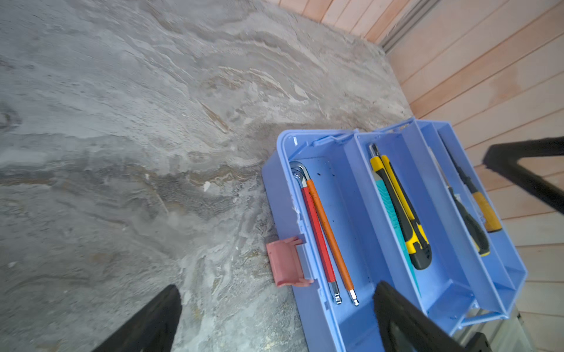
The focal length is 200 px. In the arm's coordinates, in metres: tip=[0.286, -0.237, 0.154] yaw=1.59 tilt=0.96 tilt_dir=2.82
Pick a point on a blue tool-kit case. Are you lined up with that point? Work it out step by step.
Blue tool-kit case: at (373, 259)
Where the gripper would land if it went straight down: (215, 285)
Offset right in the image: about 0.229 m
Offset up in the image: about 0.029 m
Image right, in the arm's axes = (cos(yaw), sin(yaw)) = (cos(1.59), sin(1.59)) = (-0.019, 1.000)
Image up, in the arm's axes = (-sin(yaw), cos(yaw)) = (-1.000, -0.019)
Move = offset right * image right + offset up * image up = 0.229 * (-0.019, 1.000) + 0.029 * (-1.000, -0.019) = (-0.033, 0.228) m
Target = tip + move = (0.286, -0.237) + (-0.033, 0.228) = (0.253, -0.009) m
Length of the move = sqrt((-0.033)^2 + 0.228^2) = 0.230 m
Lined up (within 0.02 m)? 0.230 >= 0.02, so no
